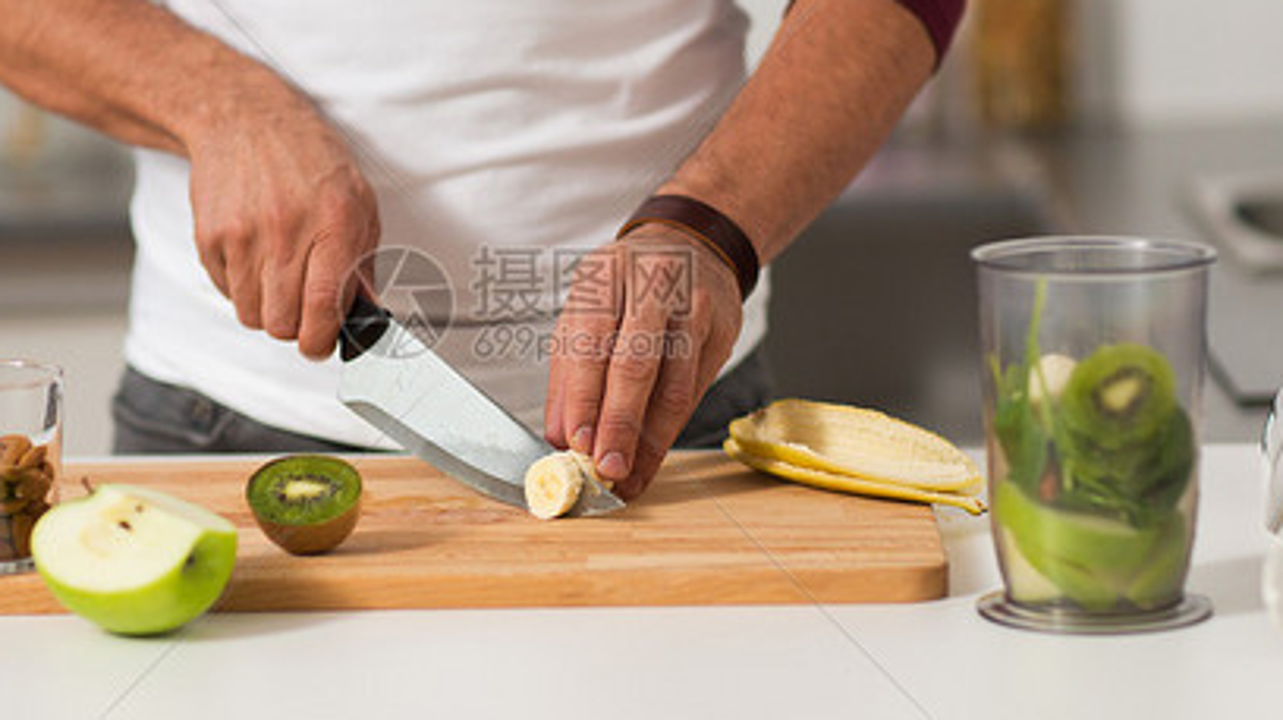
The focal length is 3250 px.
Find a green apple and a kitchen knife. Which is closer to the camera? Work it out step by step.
Green apple: pixel (133, 558), depth ≈ 120.4 cm
Kitchen knife: pixel (441, 410), depth ≈ 135.7 cm
Compare the depths: 120.4 < 135.7
Closer: green apple
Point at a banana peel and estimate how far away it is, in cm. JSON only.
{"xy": [853, 454], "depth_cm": 134.8}
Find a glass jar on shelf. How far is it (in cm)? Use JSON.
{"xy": [1020, 11], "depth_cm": 270.1}
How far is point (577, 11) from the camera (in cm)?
152.7
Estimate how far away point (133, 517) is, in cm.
121.2
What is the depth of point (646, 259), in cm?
136.3
